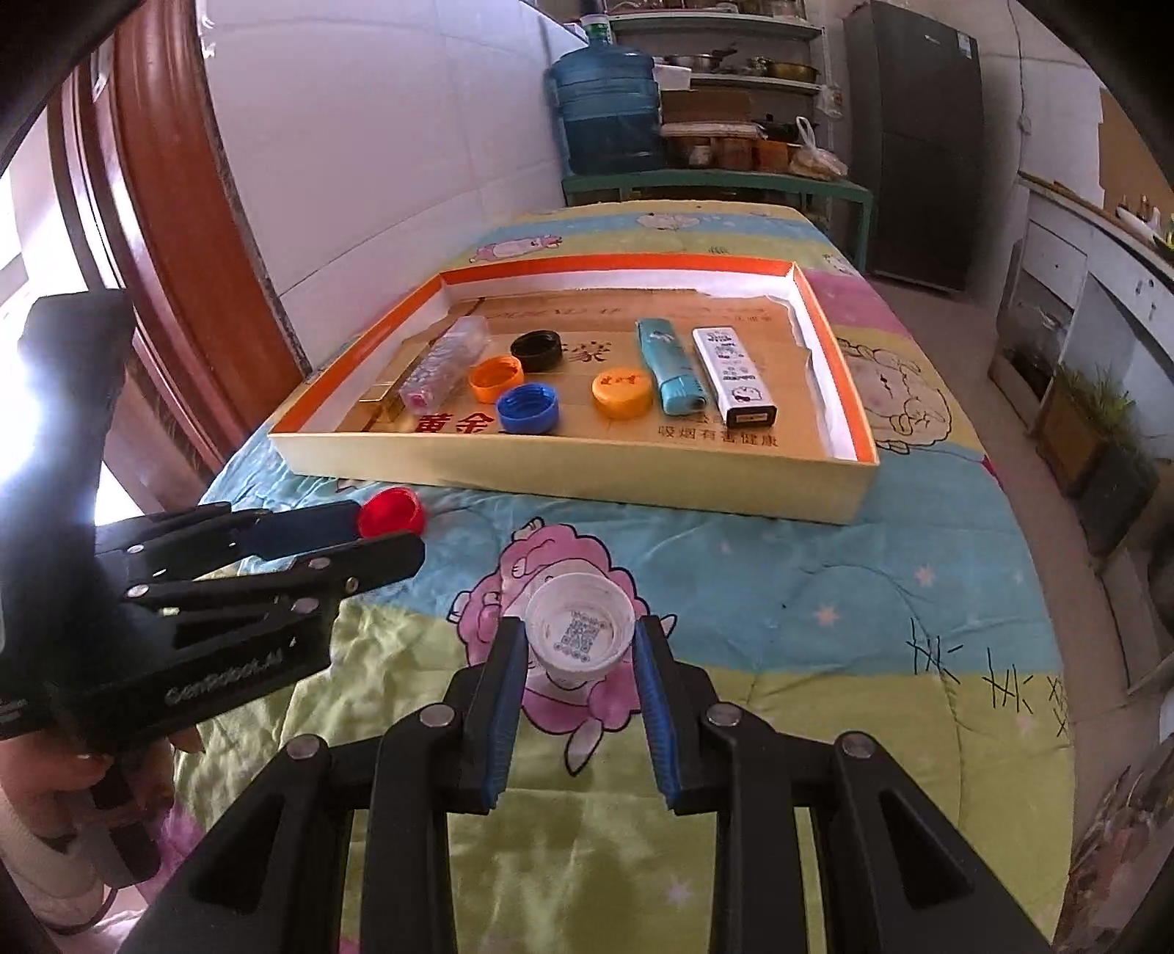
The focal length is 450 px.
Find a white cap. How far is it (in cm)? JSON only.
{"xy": [580, 621], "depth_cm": 12.7}
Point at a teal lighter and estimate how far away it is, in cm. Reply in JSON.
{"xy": [682, 395], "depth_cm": 20.4}
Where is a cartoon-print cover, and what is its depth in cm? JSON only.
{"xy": [902, 624], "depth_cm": 12.9}
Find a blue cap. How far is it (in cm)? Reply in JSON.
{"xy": [527, 409], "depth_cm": 22.6}
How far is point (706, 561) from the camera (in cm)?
15.8
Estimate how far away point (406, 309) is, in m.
0.315
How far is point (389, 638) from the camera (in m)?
0.156
